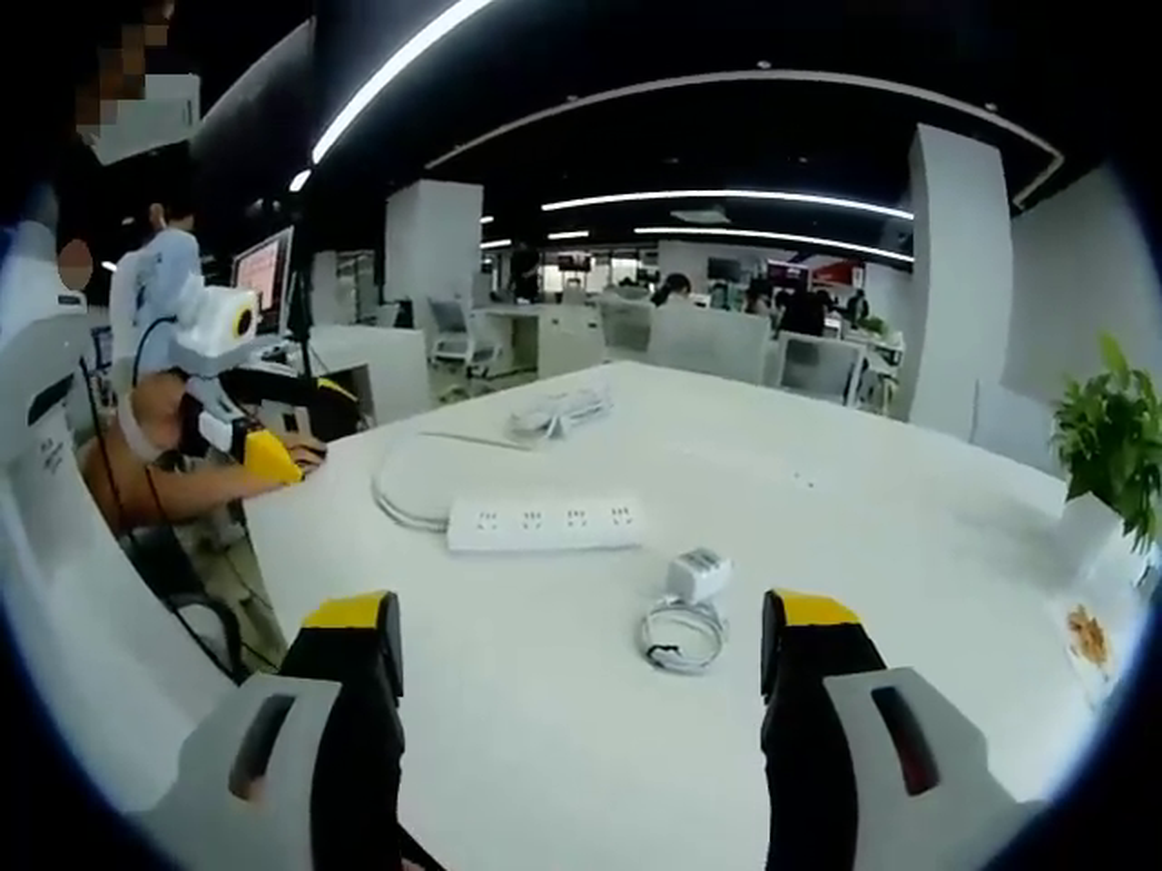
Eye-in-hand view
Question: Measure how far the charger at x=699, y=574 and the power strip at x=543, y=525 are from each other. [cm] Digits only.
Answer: 15.9

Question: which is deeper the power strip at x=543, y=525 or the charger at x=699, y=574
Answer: power strip

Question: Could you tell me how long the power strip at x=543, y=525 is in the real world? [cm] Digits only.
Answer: 19.5

